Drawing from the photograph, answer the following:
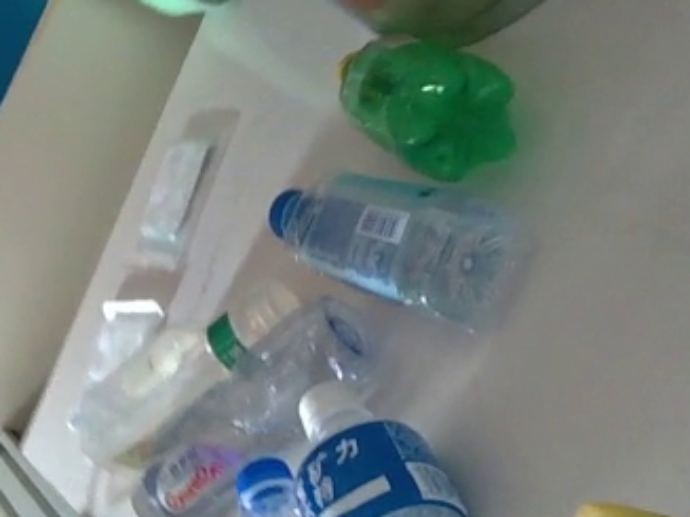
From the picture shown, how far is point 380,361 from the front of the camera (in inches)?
17.21

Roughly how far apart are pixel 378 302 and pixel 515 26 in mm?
169

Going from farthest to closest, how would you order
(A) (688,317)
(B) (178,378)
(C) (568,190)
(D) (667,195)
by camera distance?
(B) (178,378) > (C) (568,190) > (D) (667,195) > (A) (688,317)

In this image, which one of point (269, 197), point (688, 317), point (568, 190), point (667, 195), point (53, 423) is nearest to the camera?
point (688, 317)

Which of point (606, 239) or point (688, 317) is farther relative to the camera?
point (606, 239)

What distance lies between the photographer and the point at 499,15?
46.5 cm

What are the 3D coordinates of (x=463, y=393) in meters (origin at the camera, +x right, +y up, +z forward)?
(0.054, -0.063, 0.396)

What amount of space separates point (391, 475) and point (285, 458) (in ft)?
0.35

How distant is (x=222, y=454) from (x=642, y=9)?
0.30 meters

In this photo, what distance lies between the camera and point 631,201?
371 mm

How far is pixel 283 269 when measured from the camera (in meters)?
0.54

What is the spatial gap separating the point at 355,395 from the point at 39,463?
40.2 centimetres

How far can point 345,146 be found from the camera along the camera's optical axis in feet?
1.77

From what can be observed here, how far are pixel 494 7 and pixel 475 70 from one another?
0.09 m

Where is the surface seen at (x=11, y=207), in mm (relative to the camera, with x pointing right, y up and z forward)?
(-316, 48, 755)

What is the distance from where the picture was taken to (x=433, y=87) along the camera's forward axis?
1.289 ft

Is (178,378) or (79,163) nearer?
(178,378)

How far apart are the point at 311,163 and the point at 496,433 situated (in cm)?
24.8

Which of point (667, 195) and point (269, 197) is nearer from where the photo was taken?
point (667, 195)

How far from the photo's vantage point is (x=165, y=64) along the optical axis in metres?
0.83

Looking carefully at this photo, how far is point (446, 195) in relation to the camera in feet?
1.26

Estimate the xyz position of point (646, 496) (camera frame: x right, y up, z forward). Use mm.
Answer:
(109, -87, 318)

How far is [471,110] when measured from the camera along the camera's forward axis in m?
0.39
